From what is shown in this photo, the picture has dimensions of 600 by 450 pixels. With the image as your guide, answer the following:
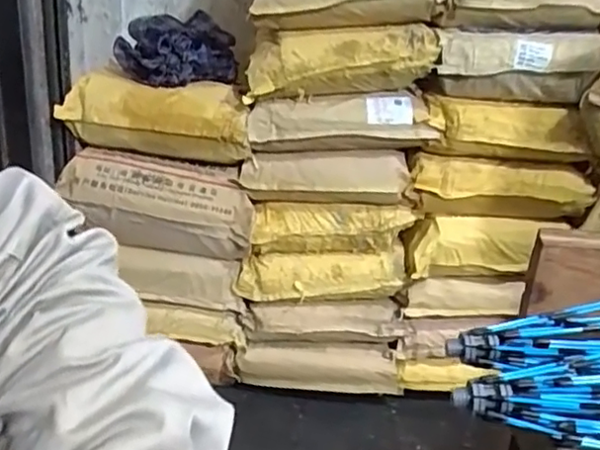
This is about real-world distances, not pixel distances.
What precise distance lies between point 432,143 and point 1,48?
94.4 centimetres

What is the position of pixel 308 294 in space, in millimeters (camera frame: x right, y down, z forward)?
(22, 166, 1498)

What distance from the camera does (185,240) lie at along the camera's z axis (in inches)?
57.50

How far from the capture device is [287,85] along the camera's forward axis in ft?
4.289

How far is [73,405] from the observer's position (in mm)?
257

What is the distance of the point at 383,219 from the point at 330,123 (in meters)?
0.263

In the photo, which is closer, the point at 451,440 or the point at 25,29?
the point at 25,29

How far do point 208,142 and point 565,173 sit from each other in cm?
81.2

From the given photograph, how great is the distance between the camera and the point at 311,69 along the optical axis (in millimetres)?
1286

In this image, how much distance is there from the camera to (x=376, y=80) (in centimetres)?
132.9

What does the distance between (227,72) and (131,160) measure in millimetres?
317

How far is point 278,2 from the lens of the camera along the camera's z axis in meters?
1.240

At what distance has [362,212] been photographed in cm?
146.3

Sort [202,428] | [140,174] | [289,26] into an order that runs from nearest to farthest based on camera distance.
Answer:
[202,428] → [289,26] → [140,174]

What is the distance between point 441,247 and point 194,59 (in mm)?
714

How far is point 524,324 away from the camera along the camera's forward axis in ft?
1.549

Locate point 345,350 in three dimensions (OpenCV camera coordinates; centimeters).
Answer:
(11.3, 31.0, 154.4)

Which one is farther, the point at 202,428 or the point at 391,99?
the point at 391,99

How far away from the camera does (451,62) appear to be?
4.281 ft

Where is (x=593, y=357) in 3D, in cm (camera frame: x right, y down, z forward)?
(20.8, 9.4, 44.2)

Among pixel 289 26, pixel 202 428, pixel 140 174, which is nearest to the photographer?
pixel 202 428

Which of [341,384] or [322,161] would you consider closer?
[322,161]

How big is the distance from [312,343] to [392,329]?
200 mm
